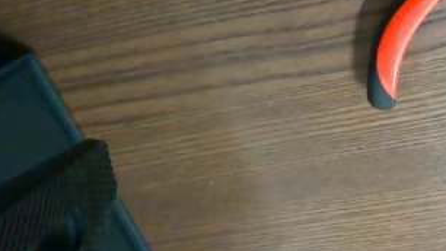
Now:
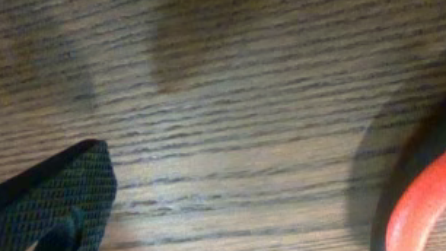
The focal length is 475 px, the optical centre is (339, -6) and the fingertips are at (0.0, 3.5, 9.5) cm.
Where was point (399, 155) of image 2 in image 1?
[385, 14]
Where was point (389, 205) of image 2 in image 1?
[379, 39]
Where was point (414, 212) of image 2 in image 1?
[393, 37]
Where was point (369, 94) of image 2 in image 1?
out of view
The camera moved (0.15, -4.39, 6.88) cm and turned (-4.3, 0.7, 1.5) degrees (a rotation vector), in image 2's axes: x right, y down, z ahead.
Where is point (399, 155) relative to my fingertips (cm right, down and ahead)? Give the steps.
Same point in image 1: (385, 14)
Lens distortion: small
With the camera's turn undone = (385, 14) rotated by (4.3, -0.7, -1.5) degrees = (379, -23)
Disparity in y = -23 - 155 = -178 px
Pixels from centre = -23 - (-6) = -17 px
Depth = (focal length × move down - pixels from centre × move ahead) / disparity = (475 × (-4.39) - (-17) × 6.88) / (-178) = (-2085.25 - (-116.96)) / (-178) = -1968.29 / (-178) = 11.1 cm
Right of the camera = (x - centre x) × depth / focal length = (399 - 339) × 11.1 / 475 = 1.4 cm
Down from the camera = (y - centre y) × depth / focal length = (155 - (-6)) × 11.1 / 475 = 3.8 cm
Offset = (right, down, depth) - fingertips = (1.4, 3.8, 11.1) - (0.0, 3.5, 9.5) = (1.4, 0.3, 1.6) cm
If I closed now, would that point be between the fingertips? maybe
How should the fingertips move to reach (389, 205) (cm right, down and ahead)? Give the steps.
Same point in image 1: (379, 39)
Lens distortion: small
With the camera's turn undone = (379, 39) rotated by (4.3, -0.7, -1.5) degrees = (374, 2)
Disparity in y = 2 - 205 = -203 px
Pixels from centre = 2 - (-6) = 8 px
Depth = (focal length × move down - pixels from centre × move ahead) / disparity = (475 × (-4.39) - 8 × 6.88) / (-203) = (-2085.25 - 55.04) / (-203) = -2140.29 / (-203) = 10.5 cm
Right of the camera = (x - centre x) × depth / focal length = (389 - 339) × 10.5 / 475 = 1.1 cm
Down from the camera = (y - centre y) × depth / focal length = (205 - (-6)) × 10.5 / 475 = 4.7 cm
Offset = (right, down, depth) - fingertips = (1.1, 4.7, 10.5) - (0.0, 3.5, 9.5) = (1.1, 1.2, 1.0) cm
If I closed now, would that point be between the fingertips? maybe
